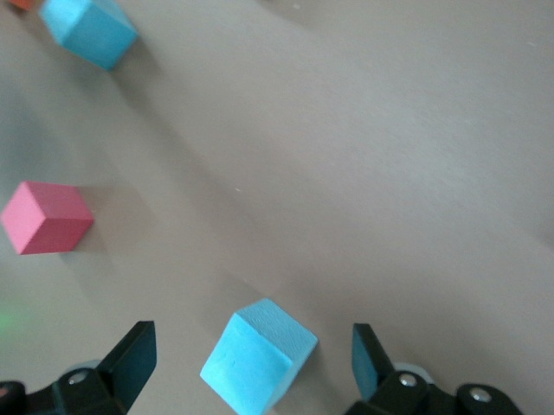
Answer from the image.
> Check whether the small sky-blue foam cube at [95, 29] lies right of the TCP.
No.
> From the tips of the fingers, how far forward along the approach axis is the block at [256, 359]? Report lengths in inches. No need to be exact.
3
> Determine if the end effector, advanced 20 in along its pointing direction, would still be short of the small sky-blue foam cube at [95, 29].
No.
